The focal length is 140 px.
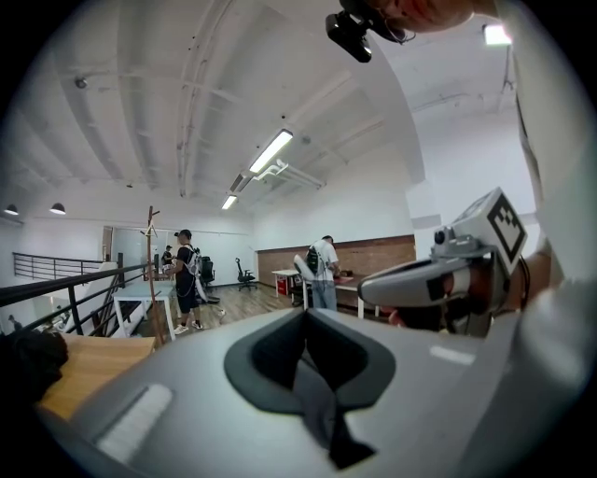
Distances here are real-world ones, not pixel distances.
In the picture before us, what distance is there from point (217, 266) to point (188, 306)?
3533mm

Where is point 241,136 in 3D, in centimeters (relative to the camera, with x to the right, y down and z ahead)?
(-121.2, -199.5, 231.3)

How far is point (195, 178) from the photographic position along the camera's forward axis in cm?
349.5

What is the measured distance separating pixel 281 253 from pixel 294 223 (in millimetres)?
1144

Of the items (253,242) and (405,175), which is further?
(253,242)

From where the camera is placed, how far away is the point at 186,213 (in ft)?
14.793

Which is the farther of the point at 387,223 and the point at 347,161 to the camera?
the point at 347,161

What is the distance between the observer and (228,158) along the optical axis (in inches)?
114.22

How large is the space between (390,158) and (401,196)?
0.785m

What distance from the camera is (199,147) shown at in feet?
7.783

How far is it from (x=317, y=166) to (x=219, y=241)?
4.621 meters

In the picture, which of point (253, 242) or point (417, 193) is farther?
point (253, 242)

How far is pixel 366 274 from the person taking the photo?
2571mm

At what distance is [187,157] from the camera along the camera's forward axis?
251.2 cm

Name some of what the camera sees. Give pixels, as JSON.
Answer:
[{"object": "garment", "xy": [323, 411]}]

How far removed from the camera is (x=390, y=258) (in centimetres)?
226.6

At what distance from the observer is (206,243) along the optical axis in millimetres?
4917

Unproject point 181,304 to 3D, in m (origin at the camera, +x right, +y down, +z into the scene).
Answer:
(-2.016, 1.122, 1.792)
